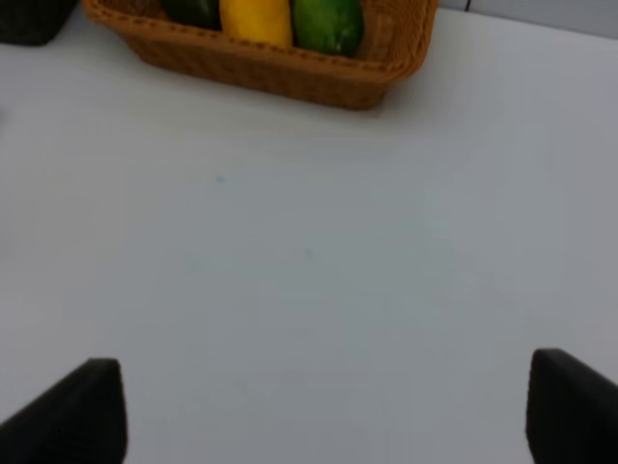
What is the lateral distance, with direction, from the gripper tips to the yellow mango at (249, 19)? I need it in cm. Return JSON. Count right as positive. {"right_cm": -5.3}
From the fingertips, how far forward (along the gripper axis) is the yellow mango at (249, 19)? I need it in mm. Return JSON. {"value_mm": 434}
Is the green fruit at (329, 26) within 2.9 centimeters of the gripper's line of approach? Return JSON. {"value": false}
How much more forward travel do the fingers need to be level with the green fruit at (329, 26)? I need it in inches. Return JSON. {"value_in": 17.1}
